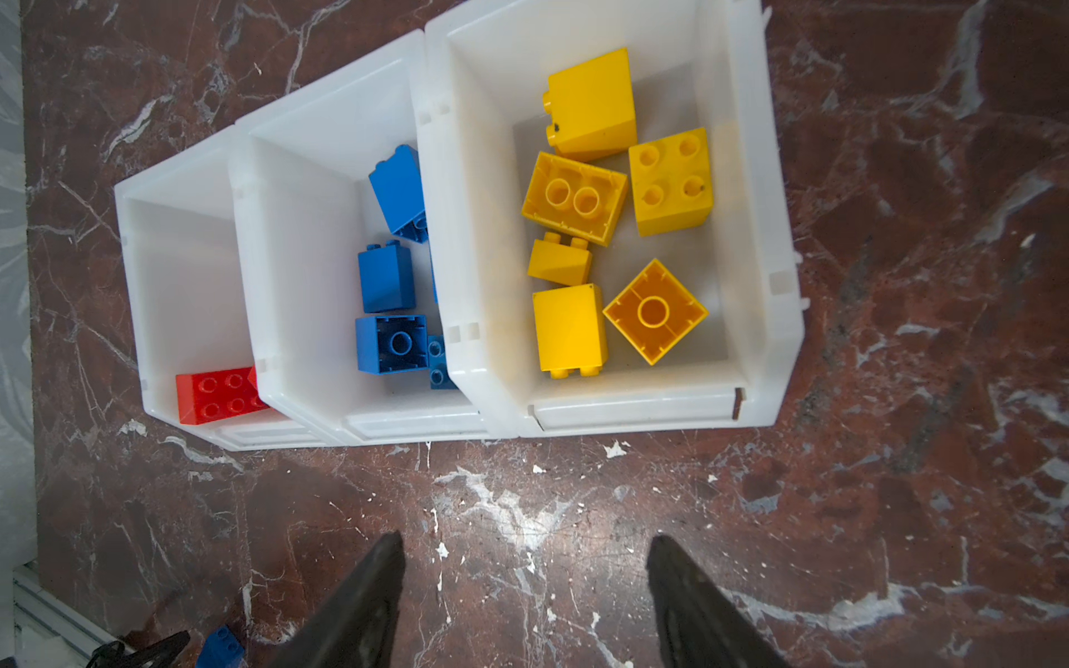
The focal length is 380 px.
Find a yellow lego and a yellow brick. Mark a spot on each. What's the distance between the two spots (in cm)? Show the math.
Yellow lego: pixel (588, 101), depth: about 18.2 cm
Yellow brick: pixel (655, 312), depth: about 17.1 cm
Difference in the image plane: about 10.0 cm
Depth difference = 18.2 - 17.1 = 1.1 cm
Total distance = sqrt(difference in the image plane^2 + depth difference^2) = sqrt(10.0^2 + 1.1^2) = 10.1 cm
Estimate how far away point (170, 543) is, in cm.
37.9
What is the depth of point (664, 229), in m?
0.191
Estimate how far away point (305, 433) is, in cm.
25.3
